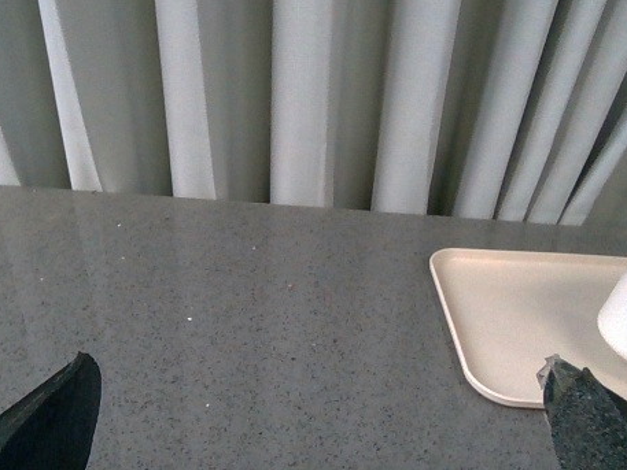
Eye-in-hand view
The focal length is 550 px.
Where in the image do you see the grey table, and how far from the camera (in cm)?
(242, 308), 50.6 centimetres
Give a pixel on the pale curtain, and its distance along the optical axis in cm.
(284, 59), 61.3 centimetres
